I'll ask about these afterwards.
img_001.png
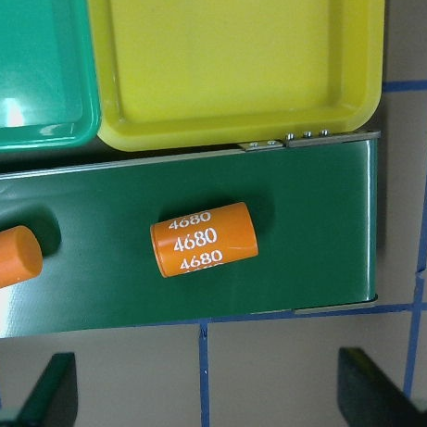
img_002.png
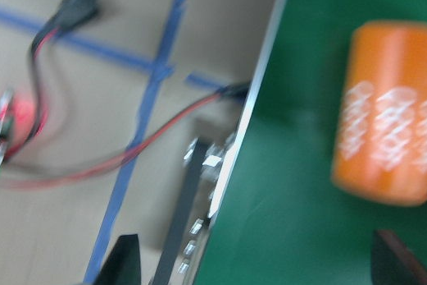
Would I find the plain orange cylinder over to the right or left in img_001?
left
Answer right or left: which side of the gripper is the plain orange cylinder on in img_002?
right
